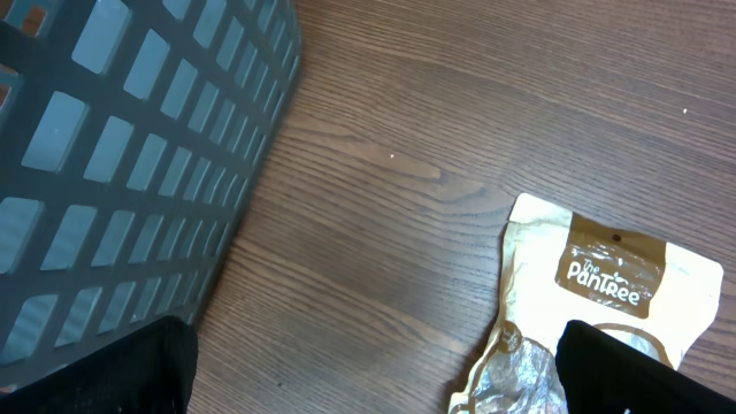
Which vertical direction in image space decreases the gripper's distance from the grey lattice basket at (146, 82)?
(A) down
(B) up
B

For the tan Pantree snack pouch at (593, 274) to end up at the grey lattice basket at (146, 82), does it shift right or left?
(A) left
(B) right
A

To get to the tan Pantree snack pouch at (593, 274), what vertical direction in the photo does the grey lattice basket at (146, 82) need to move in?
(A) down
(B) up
A

